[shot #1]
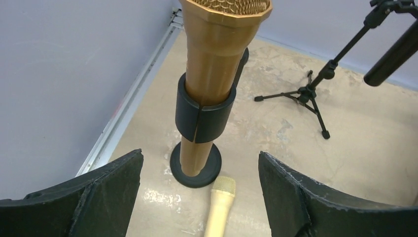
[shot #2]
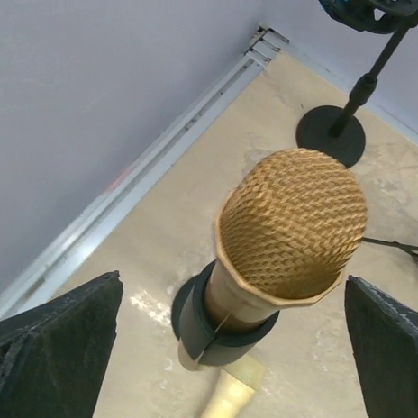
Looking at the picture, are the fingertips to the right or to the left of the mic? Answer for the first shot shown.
left
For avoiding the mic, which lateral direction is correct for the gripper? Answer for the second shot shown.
left
